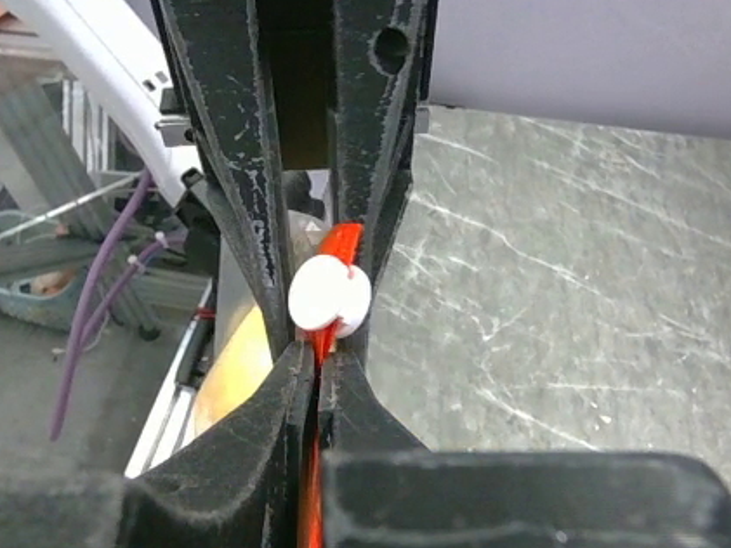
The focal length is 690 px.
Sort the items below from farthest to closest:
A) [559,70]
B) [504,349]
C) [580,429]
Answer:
[559,70], [504,349], [580,429]

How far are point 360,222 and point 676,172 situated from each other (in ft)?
1.848

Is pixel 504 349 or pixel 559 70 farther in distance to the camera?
pixel 559 70

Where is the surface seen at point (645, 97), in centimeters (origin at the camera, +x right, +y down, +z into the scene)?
(27.5, -17.3, 67.5)

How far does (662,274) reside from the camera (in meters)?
0.566

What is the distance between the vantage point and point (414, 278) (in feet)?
1.888

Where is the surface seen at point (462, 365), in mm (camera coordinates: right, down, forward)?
(74, 70, 526)

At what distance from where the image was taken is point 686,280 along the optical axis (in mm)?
563

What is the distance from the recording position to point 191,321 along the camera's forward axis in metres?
0.548

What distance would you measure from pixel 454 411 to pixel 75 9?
0.374 meters

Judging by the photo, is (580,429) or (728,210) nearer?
(580,429)

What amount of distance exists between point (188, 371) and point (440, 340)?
0.197m

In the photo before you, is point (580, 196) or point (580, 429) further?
point (580, 196)

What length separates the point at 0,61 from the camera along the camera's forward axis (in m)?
0.801

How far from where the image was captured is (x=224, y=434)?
0.097 metres

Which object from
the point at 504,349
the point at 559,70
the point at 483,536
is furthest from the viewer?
the point at 559,70

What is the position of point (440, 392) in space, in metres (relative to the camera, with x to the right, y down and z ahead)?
(0.056, 0.089, 0.513)

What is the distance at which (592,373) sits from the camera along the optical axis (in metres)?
0.517

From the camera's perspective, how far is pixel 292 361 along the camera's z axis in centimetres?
13.3

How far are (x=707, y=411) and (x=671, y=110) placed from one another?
325 millimetres

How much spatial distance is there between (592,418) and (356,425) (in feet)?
1.437

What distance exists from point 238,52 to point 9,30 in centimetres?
82.4

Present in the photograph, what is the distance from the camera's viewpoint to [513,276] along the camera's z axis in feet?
1.874
